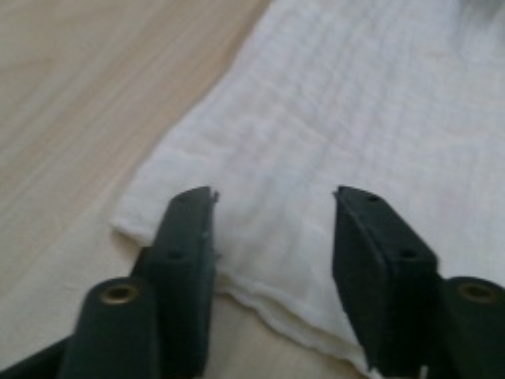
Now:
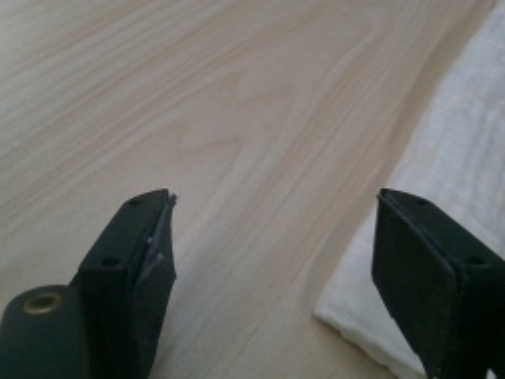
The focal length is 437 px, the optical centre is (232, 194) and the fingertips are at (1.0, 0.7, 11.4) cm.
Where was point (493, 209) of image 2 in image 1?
[320, 106]
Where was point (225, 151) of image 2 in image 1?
[32, 72]
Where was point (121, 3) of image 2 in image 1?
out of view
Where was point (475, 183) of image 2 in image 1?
[300, 81]
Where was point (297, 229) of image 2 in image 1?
[105, 144]
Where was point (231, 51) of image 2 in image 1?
out of view
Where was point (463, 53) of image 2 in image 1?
out of view
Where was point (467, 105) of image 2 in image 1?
[301, 7]
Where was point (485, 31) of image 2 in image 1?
out of view
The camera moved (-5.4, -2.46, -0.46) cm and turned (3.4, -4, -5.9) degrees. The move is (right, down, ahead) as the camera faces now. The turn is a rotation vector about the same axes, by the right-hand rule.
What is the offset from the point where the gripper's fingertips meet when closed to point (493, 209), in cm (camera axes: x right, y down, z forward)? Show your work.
Match in image 1: (320, 106)
Lens distortion: small
Without the rotation = (320, 106) rotated by (-3.4, 4, 5.9) degrees = (359, 142)
Shift in x = 359 - 493 = -134 px
Pixels from centre = 359 - 232 = 127 px
Depth = (focal length * move right - pixels from centre * move ahead) / shift = (437 * (-5.4) - 127 * (-0.46)) / (-134) = (-2359.8 - (-58.42)) / (-134) = -2301.38 / (-134) = 17.2 cm
Right of the camera = (x - centre x) * depth / focal length = (493 - 232) * 17.2 / 437 = 10.3 cm
Down from the camera = (y - centre y) * depth / focal length = (209 - 194) * 17.2 / 437 = 0.6 cm
From the fingertips = (right, down, depth) - fingertips = (10.3, 0.6, 17.2) - (1.0, 0.7, 11.4) = (9.3, -0.1, 5.8) cm
If I closed now, would that point be between the fingertips? no
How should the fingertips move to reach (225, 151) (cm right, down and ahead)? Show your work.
Match in image 1: (32, 72)
Lens distortion: small
Without the rotation = (32, 72) rotated by (-3.4, 4, 5.9) degrees = (82, 85)
Shift in x = 82 - 225 = -143 px
Pixels from centre = 82 - 232 = -150 px
Depth = (focal length * move right - pixels from centre * move ahead) / shift = (437 * (-5.4) - (-150) * (-0.46)) / (-143) = (-2359.8 - 69) / (-143) = -2428.8 / (-143) = 17.0 cm
Right of the camera = (x - centre x) * depth / focal length = (225 - 232) * 17.0 / 437 = -0.3 cm
Down from the camera = (y - centre y) * depth / focal length = (151 - 194) * 17.0 / 437 = -1.7 cm
From the fingertips = (right, down, depth) - fingertips = (-0.3, -1.7, 17.0) - (1.0, 0.7, 11.4) = (-1.3, -2.4, 5.6) cm
If I closed now, would that point be between the fingertips? no
